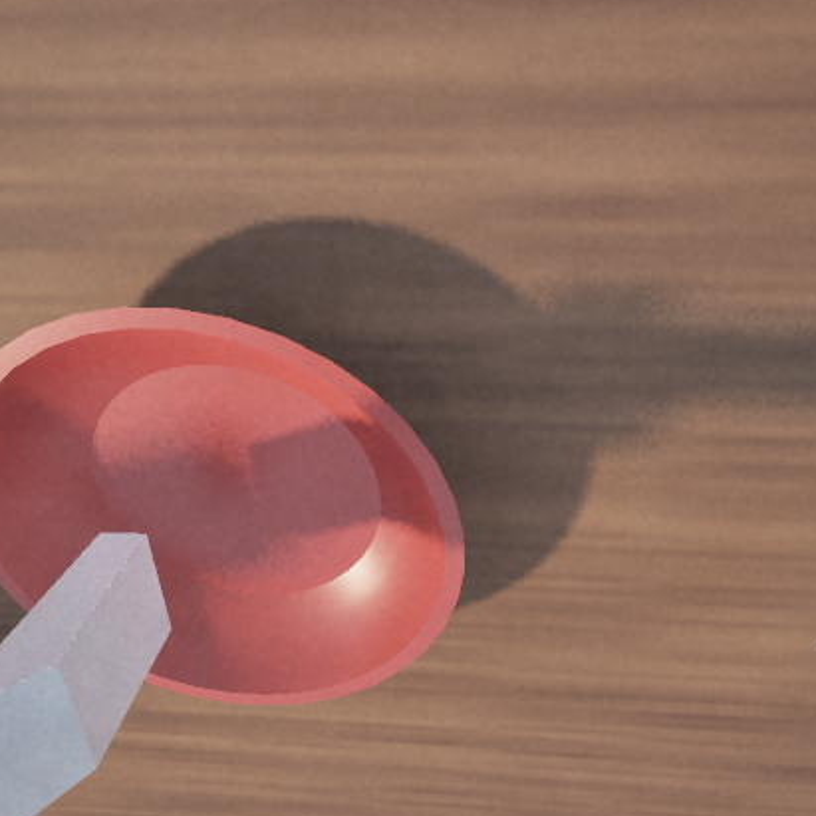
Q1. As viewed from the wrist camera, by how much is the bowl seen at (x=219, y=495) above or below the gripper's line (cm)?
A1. up by 0.6cm

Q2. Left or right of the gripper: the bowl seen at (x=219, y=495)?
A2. left

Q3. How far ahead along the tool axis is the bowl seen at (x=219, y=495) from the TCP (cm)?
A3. about 1.5cm

